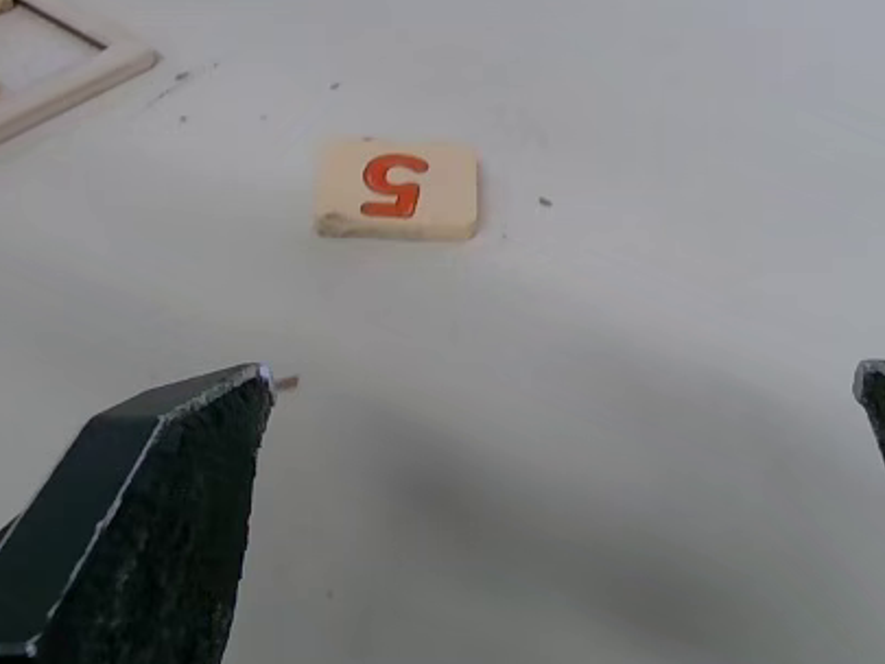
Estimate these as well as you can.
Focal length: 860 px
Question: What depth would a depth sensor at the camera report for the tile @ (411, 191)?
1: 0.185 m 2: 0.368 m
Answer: 1: 0.185 m

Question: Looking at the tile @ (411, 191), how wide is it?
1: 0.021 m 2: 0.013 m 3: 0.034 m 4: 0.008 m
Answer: 3: 0.034 m

